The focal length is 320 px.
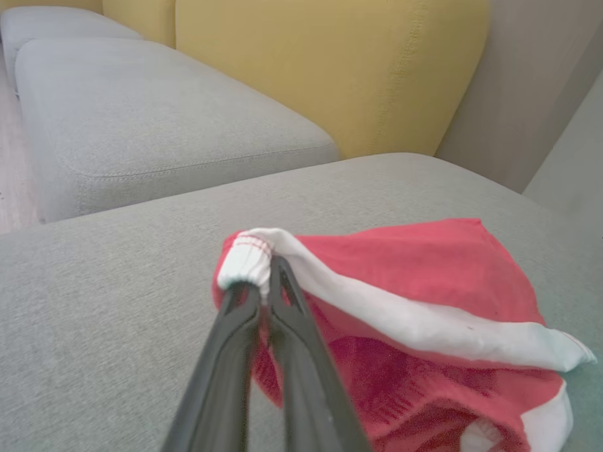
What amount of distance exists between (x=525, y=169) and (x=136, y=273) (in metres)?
0.974

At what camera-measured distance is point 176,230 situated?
28.4cm

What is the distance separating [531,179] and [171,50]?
49.27 inches

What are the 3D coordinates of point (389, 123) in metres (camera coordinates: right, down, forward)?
(0.188, -0.222, 0.722)

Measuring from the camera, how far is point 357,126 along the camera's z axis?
745 mm

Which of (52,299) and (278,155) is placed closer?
(52,299)

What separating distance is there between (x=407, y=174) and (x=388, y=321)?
453 mm

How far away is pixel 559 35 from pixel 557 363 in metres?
0.781

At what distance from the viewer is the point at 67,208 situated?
1.388 ft

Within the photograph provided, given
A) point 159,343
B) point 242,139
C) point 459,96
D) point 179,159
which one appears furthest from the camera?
point 459,96

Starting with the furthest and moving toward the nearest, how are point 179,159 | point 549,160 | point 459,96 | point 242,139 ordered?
1. point 549,160
2. point 459,96
3. point 242,139
4. point 179,159

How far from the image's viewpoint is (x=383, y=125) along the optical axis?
72.3cm

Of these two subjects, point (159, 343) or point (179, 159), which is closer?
point (159, 343)

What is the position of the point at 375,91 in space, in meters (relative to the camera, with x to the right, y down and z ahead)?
(0.153, -0.280, 0.696)

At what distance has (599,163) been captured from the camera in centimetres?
87.5

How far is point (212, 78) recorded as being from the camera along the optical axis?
88.0 centimetres

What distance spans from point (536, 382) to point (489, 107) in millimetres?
802

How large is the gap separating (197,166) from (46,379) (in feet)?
1.298

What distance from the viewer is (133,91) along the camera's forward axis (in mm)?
632

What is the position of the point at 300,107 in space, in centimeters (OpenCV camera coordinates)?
(-0.5, -30.9, 84.7)

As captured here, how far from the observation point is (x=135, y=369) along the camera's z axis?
0.561 ft

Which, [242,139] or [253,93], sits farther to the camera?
[253,93]

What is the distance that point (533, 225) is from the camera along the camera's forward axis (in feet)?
1.638
